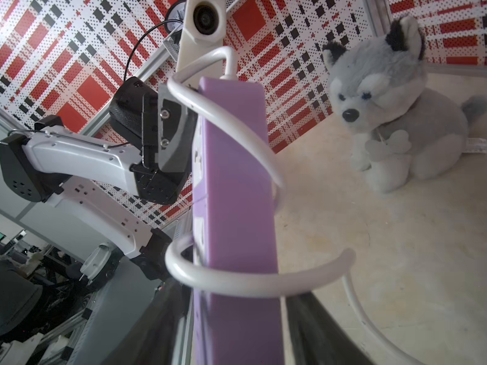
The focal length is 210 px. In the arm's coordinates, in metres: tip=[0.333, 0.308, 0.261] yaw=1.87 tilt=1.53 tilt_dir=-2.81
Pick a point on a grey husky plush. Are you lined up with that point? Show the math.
Grey husky plush: pixel (407, 126)
Spot straight below the gripper: below the image
Error right in the image ≈ 0.207 m
Error up in the image ≈ 0.225 m
Image right, in the arm's axes = (cos(yaw), sin(yaw)) = (cos(1.87), sin(1.87)) = (-0.295, 0.956)
Image up, in the arm's axes = (-sin(yaw), cos(yaw)) = (-0.956, -0.295)
Move = error right × image right + error up × image up = 0.207 × (-0.295, 0.956) + 0.225 × (-0.956, -0.295) = (-0.276, 0.132) m
Target = tip + move = (0.333, 0.308) + (-0.276, 0.132) = (0.057, 0.440) m
Length of the move = √((-0.276)² + 0.132²) = 0.306 m
Lined up (within 0.02 m)? 0.306 ≥ 0.02, so no
